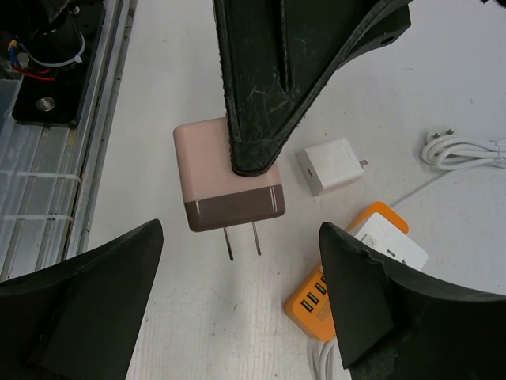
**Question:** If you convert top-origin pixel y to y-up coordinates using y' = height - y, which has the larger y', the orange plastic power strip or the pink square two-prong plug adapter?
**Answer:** the pink square two-prong plug adapter

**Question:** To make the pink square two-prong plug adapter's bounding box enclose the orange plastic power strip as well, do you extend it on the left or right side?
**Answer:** right

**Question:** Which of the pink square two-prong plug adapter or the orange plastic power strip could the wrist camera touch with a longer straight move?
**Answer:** the orange plastic power strip

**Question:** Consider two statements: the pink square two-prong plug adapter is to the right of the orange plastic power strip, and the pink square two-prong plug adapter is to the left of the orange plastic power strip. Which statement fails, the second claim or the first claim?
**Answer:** the first claim

